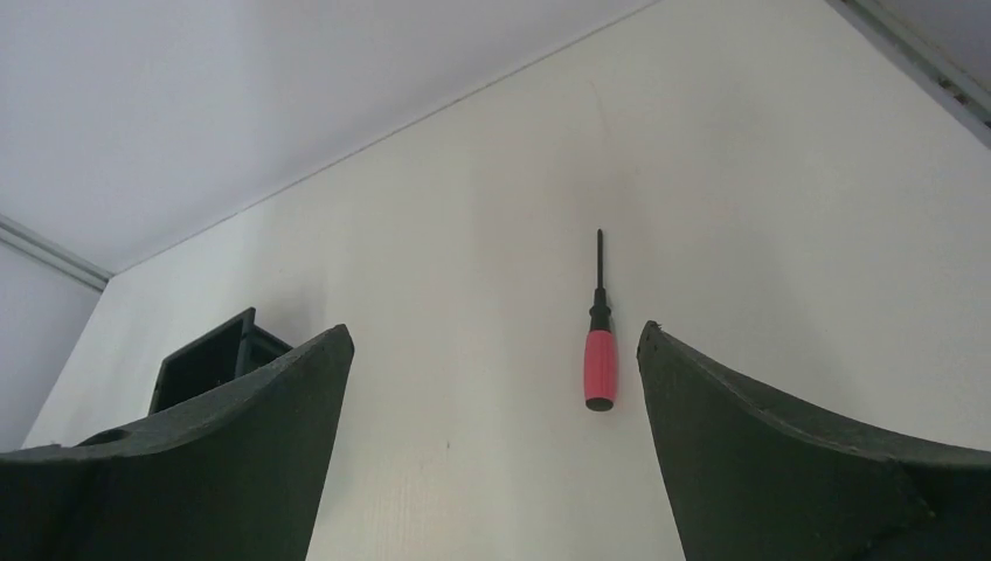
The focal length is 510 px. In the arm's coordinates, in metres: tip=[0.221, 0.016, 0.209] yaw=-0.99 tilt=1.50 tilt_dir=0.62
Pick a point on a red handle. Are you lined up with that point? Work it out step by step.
Red handle: pixel (600, 344)
Spot straight below the gripper: (650, 481)
Offset right in the image ≈ -0.016 m
Offset up in the image ≈ 0.088 m
Image right, in the arm's axes = (cos(yaw), sin(yaw)) = (cos(-0.99), sin(-0.99)) = (0.549, -0.836)
Image up, in the arm's axes = (-sin(yaw), cos(yaw)) = (0.836, 0.549)
Move = offset right × image right + offset up × image up = -0.016 × (0.549, -0.836) + 0.088 × (0.836, 0.549) = (0.065, 0.062) m
Goal = tip + move = (0.221, 0.016) + (0.065, 0.062) = (0.286, 0.078) m
Distance to move = √(0.065² + 0.062²) = 0.090 m
Lined up (within 0.02 m)? 0.090 ≥ 0.02, so no
